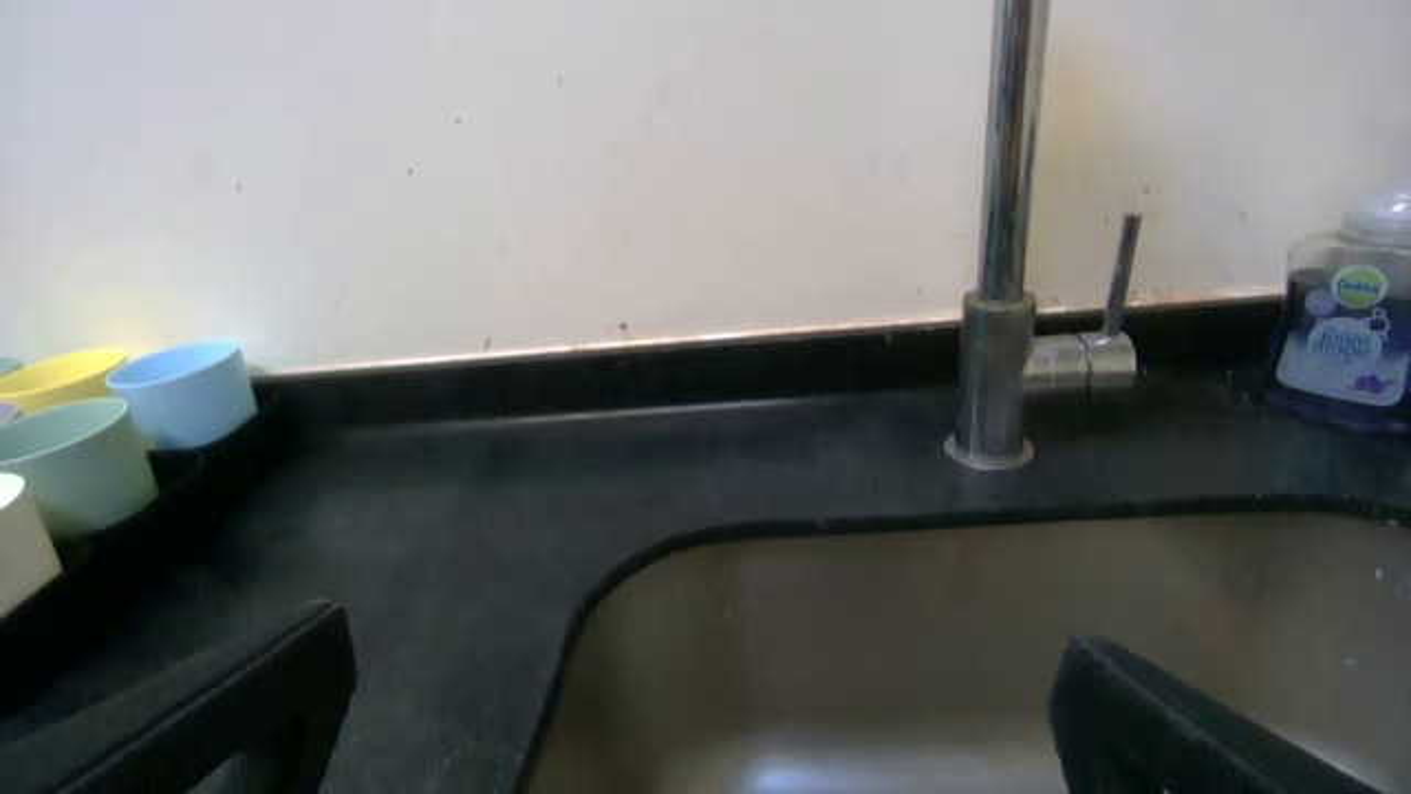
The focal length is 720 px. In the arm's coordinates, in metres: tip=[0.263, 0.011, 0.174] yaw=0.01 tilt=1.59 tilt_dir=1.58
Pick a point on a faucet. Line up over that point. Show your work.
Faucet: at (1013, 221)
Where the gripper would land: below the image
Gap right in the image ≈ 0.149 m
Gap up in the image ≈ 0.302 m
Image right, in the arm's axes = (cos(yaw), sin(yaw)) = (cos(0.01), sin(0.01)) = (1.000, 0.010)
Image up, in the arm's axes = (-sin(yaw), cos(yaw)) = (-0.010, 1.000)
Move = gap right × image right + gap up × image up = 0.149 × (1.000, 0.010) + 0.302 × (-0.010, 1.000) = (0.146, 0.303) m
Goal = tip + move = (0.263, 0.011) + (0.146, 0.303) = (0.409, 0.314) m
Length of the move = √(0.146² + 0.303²) = 0.336 m
Lined up before moving (within 0.02 m)? 0.336 ≥ 0.02, so no
